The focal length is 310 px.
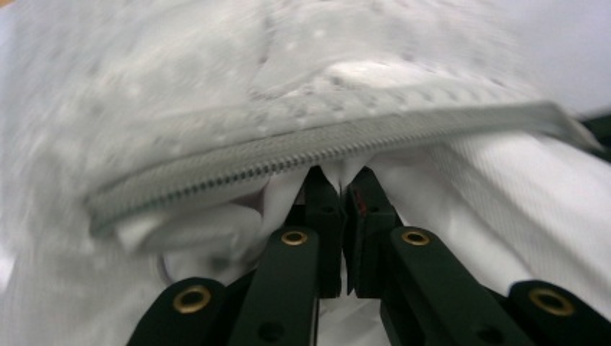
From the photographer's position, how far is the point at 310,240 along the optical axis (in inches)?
2.73

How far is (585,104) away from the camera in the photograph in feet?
0.63

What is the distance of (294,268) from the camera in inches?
2.43

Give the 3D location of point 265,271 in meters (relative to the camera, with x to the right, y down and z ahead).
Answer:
(-0.007, 0.019, 0.061)

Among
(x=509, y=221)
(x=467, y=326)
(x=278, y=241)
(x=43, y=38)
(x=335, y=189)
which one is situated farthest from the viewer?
(x=43, y=38)

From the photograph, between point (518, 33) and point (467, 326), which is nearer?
point (467, 326)

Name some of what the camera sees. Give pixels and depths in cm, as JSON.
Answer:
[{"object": "zipper", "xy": [288, 154], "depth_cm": 8.9}]

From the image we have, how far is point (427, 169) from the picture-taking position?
12.5 cm

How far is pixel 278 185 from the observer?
9.4 cm

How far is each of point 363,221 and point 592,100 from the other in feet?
0.69

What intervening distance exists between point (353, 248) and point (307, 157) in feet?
0.09

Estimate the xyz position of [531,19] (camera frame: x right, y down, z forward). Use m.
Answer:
(0.162, -0.109, 0.220)

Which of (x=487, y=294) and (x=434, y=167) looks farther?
(x=434, y=167)

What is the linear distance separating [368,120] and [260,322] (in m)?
0.07

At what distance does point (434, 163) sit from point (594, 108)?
14.8cm

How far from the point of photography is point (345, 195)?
94 millimetres

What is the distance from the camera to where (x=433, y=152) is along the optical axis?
121 millimetres

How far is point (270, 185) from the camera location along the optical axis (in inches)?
3.71
